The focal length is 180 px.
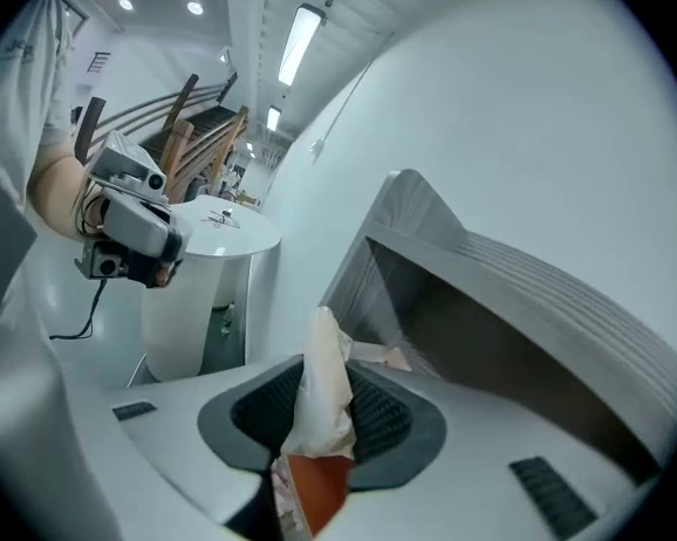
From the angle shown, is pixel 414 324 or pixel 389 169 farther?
pixel 389 169

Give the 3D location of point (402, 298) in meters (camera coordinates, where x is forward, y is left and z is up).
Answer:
(0.176, -0.065, -0.028)

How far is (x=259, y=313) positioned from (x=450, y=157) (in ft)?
3.32

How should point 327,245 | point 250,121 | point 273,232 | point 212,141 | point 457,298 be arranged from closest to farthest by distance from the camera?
point 457,298, point 327,245, point 273,232, point 212,141, point 250,121

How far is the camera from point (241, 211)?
988mm

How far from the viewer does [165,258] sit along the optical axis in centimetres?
9.6

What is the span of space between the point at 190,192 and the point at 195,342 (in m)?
2.96

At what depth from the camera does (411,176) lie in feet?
0.40

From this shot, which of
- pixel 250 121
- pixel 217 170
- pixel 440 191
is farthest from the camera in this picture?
pixel 250 121

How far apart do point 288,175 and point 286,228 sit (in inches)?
46.09

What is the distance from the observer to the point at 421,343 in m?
0.19

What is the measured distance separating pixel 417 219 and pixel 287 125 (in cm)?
475.1

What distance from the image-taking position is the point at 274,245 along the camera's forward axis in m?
0.75

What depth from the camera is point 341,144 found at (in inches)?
25.97

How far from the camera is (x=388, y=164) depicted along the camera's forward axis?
1.154ft

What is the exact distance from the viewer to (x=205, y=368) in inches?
29.47

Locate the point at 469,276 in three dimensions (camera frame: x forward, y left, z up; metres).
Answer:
(0.066, -0.056, -0.003)

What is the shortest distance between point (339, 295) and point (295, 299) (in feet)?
1.46

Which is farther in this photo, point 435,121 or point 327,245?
point 327,245

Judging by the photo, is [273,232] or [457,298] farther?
[273,232]

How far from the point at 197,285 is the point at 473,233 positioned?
2.287ft

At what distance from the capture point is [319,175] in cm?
77.3

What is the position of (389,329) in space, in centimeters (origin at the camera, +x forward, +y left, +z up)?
(19.0, -5.7, -6.6)
